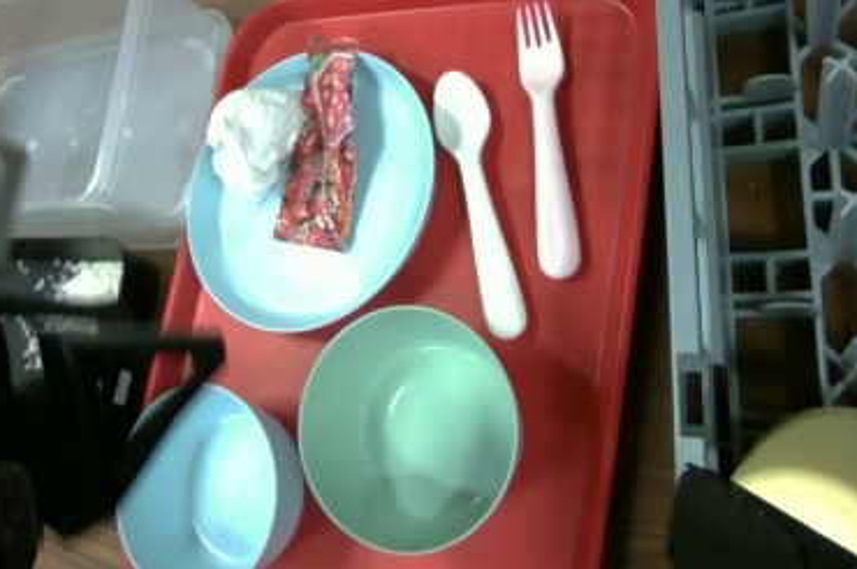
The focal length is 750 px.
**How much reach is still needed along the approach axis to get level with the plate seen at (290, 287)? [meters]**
0.348

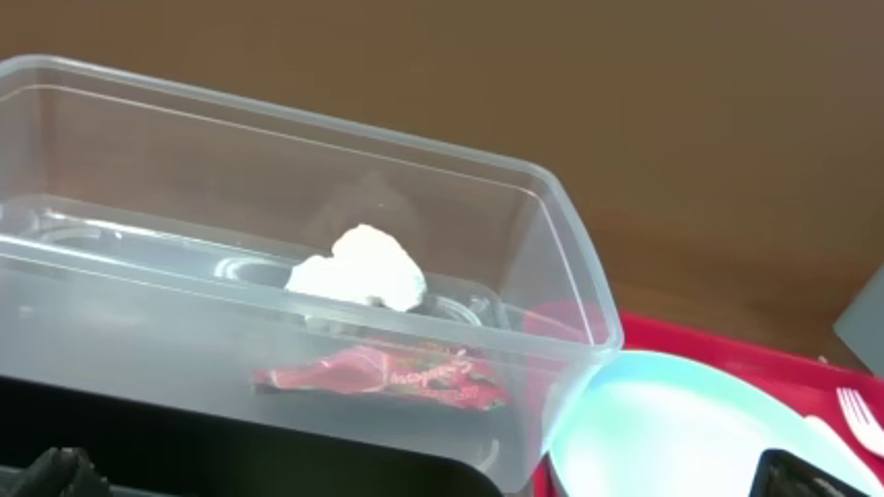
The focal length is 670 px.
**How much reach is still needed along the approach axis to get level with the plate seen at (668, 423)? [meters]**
0.233

